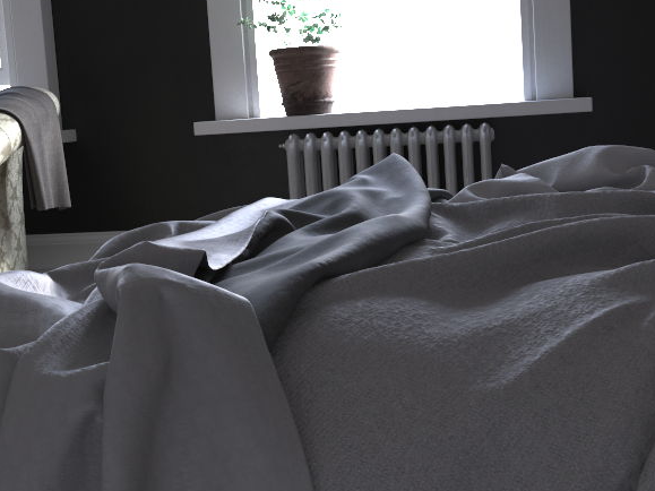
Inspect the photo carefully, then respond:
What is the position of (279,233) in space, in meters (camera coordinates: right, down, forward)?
(-0.10, -0.02, 2.06)

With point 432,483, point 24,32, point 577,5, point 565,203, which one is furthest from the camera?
point 24,32

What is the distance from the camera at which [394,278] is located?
1515 mm

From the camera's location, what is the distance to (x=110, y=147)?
219 inches

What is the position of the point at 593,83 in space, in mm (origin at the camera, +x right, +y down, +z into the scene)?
(1342, -821, 5074)

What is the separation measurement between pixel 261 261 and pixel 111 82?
4.03m

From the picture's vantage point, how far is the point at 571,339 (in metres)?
1.27

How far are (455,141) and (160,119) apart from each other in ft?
5.43

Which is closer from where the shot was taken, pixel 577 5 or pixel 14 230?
pixel 14 230

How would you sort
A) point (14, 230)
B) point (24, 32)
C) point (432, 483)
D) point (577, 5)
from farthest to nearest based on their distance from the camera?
point (24, 32) > point (577, 5) > point (14, 230) > point (432, 483)

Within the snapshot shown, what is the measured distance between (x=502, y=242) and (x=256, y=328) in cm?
52

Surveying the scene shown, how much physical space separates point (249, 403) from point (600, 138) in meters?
4.24

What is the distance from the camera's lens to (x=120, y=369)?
3.85ft

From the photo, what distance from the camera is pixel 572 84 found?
16.3 ft

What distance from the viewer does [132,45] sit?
17.9 ft

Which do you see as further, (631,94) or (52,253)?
(52,253)

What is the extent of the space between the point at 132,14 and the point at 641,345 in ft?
15.2

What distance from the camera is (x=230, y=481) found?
46.3 inches

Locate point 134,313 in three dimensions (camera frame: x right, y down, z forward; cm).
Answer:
(-23, 8, 121)

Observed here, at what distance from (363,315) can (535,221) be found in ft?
2.63

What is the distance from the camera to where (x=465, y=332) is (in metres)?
1.34

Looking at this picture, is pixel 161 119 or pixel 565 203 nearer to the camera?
pixel 565 203

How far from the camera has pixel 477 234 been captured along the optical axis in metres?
2.18
